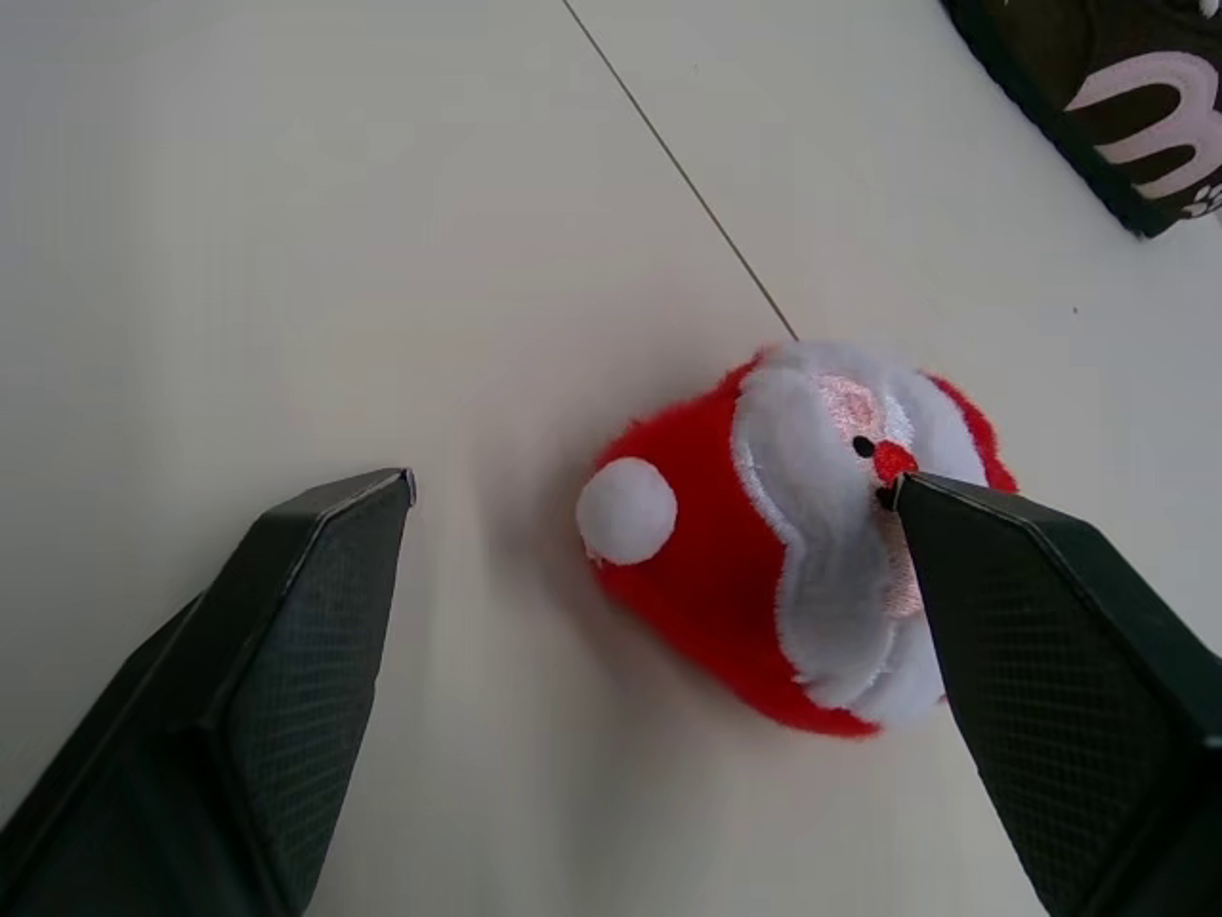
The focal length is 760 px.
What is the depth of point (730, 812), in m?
0.13
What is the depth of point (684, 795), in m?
0.13
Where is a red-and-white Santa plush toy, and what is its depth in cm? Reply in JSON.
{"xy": [802, 547], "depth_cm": 11.2}
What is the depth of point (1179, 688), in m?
0.06
